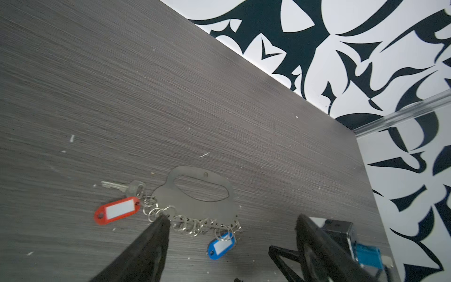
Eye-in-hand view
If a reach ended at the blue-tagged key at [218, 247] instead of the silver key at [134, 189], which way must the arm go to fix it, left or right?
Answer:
Left.
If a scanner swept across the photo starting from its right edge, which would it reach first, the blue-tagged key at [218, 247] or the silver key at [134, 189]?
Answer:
The blue-tagged key.
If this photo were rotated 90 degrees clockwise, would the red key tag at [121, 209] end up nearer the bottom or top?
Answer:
Top.
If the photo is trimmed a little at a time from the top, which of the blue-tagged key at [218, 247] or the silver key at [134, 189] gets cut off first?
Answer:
The silver key.
